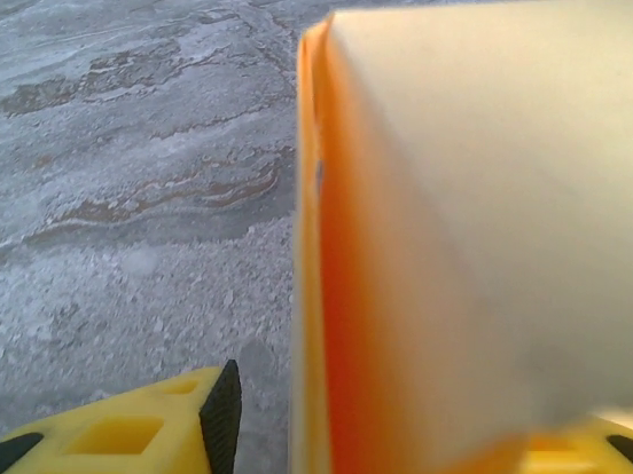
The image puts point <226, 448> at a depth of 86mm.
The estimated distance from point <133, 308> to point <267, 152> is 87mm.
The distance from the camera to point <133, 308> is 142mm.
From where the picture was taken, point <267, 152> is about 194mm away.
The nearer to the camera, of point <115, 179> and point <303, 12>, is point <115, 179>.
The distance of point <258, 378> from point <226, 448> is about 43mm.
